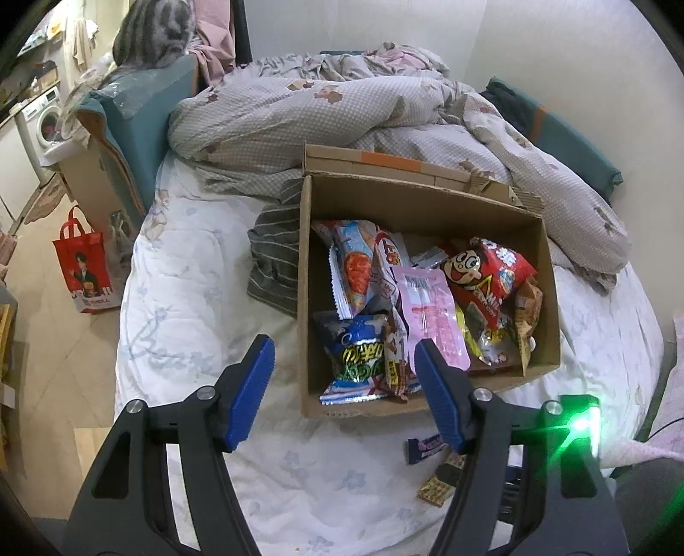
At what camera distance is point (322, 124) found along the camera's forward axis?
1.176 feet

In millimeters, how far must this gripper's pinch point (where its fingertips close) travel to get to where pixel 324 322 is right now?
114

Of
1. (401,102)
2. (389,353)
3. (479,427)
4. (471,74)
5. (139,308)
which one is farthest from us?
(471,74)

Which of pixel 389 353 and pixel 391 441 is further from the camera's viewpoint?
pixel 391 441

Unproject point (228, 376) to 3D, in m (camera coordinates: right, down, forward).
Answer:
(-0.042, 0.037, 0.084)

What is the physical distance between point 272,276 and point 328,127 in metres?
0.249

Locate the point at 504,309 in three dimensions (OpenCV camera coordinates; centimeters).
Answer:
(18.1, 4.0, 25.5)

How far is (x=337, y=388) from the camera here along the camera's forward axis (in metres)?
0.195

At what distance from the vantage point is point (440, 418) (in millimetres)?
76

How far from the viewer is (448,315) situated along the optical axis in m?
0.227

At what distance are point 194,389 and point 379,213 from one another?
26.3cm

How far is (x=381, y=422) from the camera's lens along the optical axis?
0.770 feet

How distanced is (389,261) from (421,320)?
0.065 metres

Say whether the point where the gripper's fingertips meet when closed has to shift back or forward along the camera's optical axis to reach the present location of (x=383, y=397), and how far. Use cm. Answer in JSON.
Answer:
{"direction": "forward", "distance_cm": 7.1}

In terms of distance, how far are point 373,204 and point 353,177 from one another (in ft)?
0.152

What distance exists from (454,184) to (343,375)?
0.357 metres

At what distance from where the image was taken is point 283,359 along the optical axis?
0.260m

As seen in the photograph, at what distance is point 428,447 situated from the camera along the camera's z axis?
214 mm

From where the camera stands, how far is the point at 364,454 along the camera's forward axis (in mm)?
212

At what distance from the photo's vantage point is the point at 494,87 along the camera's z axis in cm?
90.0

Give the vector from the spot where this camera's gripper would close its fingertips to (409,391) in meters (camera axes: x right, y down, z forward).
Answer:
(0.056, 0.064, 0.071)

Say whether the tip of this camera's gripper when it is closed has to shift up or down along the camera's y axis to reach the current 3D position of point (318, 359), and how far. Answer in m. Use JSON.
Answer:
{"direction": "down", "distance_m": 0.049}

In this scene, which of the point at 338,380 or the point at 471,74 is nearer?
the point at 338,380

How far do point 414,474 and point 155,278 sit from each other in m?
0.388

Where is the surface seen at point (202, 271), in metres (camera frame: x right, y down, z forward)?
(-0.181, -0.003, 0.303)

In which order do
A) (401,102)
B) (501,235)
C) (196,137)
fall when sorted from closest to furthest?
(501,235) < (196,137) < (401,102)

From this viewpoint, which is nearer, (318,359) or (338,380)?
(338,380)
